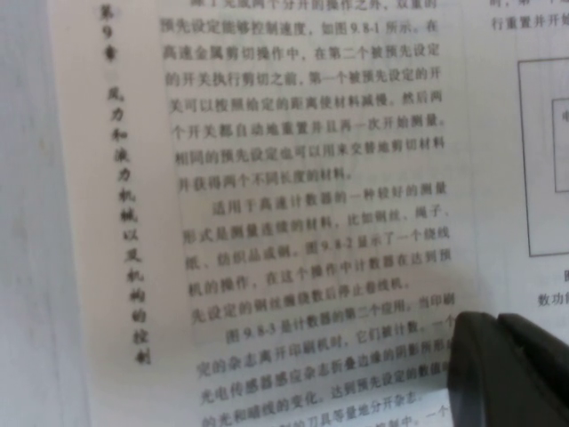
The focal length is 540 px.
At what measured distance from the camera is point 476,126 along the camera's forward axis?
12.7 cm

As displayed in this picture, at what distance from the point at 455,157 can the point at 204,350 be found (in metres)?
0.072

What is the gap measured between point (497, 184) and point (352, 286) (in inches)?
1.71

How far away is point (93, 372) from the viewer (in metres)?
0.106

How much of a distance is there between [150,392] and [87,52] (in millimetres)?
68

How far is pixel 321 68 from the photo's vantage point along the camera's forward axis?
0.387 ft

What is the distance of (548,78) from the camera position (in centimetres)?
13.2

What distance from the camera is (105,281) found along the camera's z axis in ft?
0.349

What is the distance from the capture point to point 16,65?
0.106 meters

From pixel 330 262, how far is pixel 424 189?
28 mm

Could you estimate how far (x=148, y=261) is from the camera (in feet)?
0.355

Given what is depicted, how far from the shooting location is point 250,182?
0.373ft

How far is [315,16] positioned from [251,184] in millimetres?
40

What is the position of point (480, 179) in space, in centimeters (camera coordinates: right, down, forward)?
(4.7, -1.1, 12.8)

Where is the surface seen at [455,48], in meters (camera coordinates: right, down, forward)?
(0.040, -0.041, 0.126)

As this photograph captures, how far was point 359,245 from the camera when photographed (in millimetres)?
120

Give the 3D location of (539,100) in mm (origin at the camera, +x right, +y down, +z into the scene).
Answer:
(62, -31, 132)

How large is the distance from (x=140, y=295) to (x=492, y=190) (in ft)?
0.274
